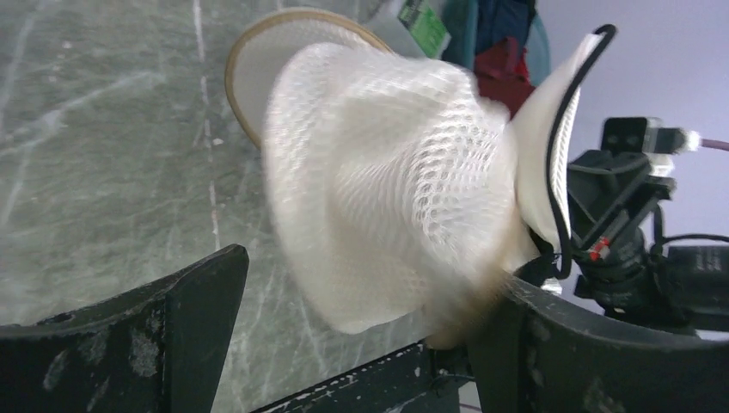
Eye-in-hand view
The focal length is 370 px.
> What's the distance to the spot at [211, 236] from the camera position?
33.6 cm
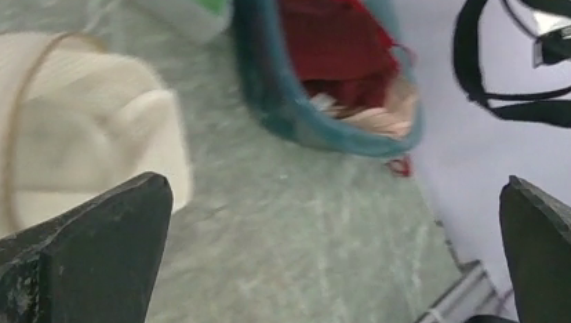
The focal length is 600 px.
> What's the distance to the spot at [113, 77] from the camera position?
44.4 cm
